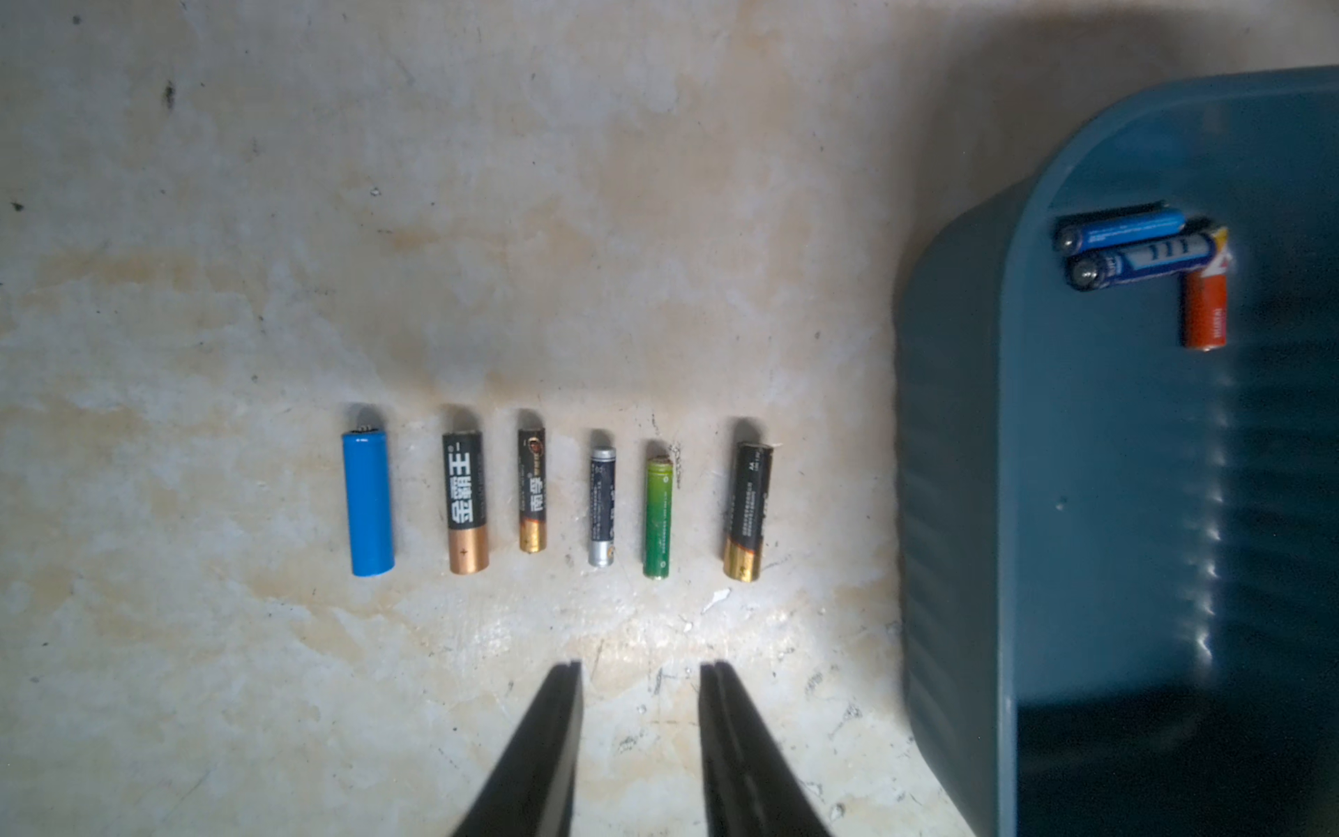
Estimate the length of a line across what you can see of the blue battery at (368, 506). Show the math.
Real size ≈ 4.9 cm
Endpoints: (363, 429), (374, 575)
Size in pixels = sqrt((374 - 363)^2 + (575 - 429)^2) = 146 px
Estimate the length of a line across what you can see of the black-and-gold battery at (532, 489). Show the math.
Real size ≈ 4.3 cm
Endpoints: (532, 429), (533, 552)
Size in pixels = sqrt((533 - 532)^2 + (552 - 429)^2) = 123 px
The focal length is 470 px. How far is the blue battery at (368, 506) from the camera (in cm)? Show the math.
Depth = focal length * real size / size in pixels = 470 * 4.9 / 146 = 15.8 cm
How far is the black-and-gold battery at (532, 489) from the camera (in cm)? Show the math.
Depth = focal length * real size / size in pixels = 470 * 4.3 / 123 = 16.4 cm
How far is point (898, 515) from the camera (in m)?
0.193
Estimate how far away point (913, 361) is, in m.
0.170
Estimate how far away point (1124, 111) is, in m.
0.117
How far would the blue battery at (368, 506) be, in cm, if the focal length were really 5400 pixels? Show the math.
Depth = focal length * real size / size in pixels = 5400 * 4.9 / 146 = 181.2 cm
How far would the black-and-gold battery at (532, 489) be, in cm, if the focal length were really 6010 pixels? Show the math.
Depth = focal length * real size / size in pixels = 6010 * 4.3 / 123 = 210.1 cm
